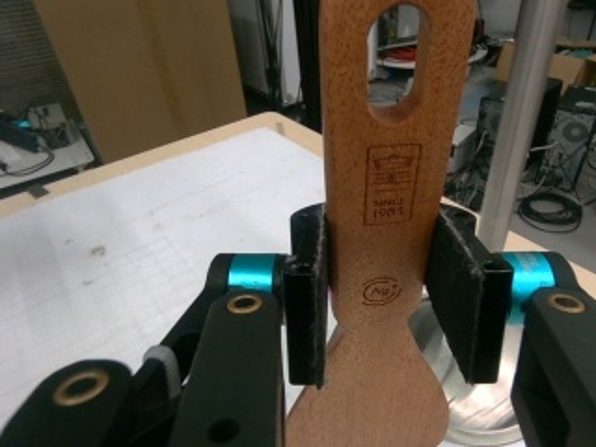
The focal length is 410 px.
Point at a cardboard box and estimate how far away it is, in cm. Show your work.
Location: (146, 51)
Edges: (69, 82), (230, 30)
Apparent span = √((230 - 69)² + (82 - 30)²) = 169 px
True span ≈ 71.0 cm
Distance from the camera = focal length · true span / apparent span = 410 · 71.0 / 169 = 172.2 cm
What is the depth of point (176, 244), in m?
0.487
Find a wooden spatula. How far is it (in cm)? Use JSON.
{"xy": [388, 196], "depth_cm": 8.6}
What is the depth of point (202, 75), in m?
1.876
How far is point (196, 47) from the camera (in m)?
1.802
